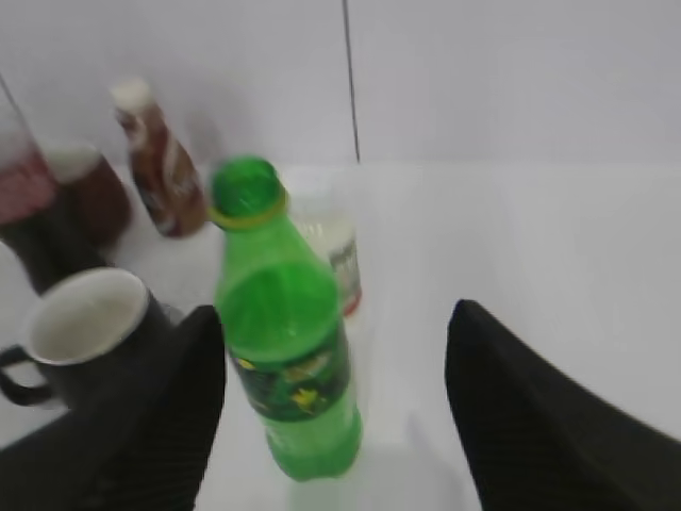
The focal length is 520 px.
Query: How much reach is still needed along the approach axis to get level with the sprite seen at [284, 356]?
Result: 49mm from the fingertips.
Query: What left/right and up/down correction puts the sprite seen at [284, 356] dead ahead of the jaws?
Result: The offset is 18mm to the left and 40mm down.
